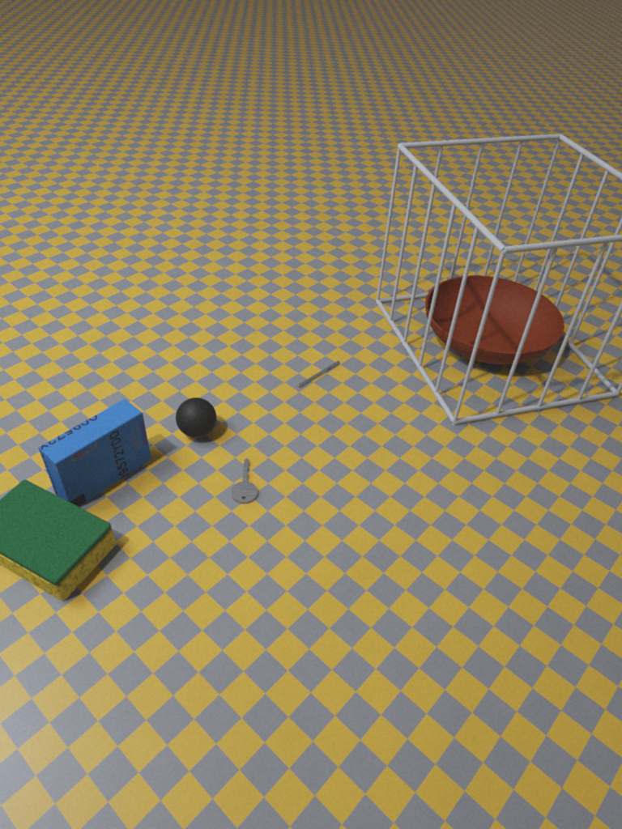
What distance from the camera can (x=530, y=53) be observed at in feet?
6.385

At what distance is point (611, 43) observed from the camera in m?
2.095

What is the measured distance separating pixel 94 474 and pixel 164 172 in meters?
0.769

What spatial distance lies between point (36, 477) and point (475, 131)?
1235 mm

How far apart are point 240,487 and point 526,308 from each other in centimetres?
47.4

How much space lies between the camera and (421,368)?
2.477ft

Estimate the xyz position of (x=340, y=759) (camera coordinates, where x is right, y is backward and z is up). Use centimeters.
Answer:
(2.1, -43.9, -24.6)

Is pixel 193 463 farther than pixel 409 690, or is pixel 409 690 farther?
pixel 193 463

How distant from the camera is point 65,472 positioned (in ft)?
1.813

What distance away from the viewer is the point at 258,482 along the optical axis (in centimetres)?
62.1

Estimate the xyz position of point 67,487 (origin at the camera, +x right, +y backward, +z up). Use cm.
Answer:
(-22.2, -56.5, -6.7)

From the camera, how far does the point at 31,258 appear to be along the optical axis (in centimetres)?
91.1

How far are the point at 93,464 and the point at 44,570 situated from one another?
0.109m

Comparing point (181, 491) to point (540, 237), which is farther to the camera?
point (540, 237)

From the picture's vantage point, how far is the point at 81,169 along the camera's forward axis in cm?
114.8

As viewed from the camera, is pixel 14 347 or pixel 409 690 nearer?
pixel 409 690

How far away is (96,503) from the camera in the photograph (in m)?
0.593
